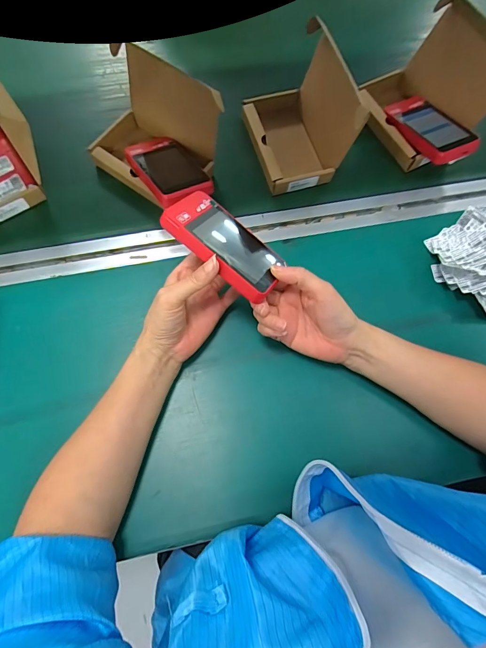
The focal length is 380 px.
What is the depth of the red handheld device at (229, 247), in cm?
35.9
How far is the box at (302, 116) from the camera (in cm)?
45.3
